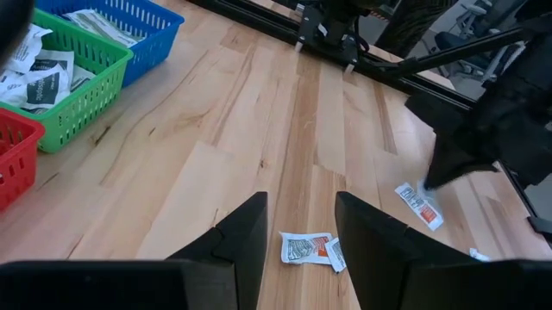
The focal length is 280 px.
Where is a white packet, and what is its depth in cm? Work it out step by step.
Position in the image: (304, 249)
Endpoints: (305, 262), (306, 235)
Size in the image = √((306 − 305)² + (262 − 235)²) = 27 px
Real size ≈ 2.5 cm
Depth = focal length × real size ÷ size in the image = 280 × 2.5 ÷ 27 = 25.9 cm
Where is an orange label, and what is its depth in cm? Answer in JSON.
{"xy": [321, 240], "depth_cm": 26.5}
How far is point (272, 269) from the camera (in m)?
0.231
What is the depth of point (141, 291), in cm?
3.6
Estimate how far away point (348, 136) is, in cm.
39.5
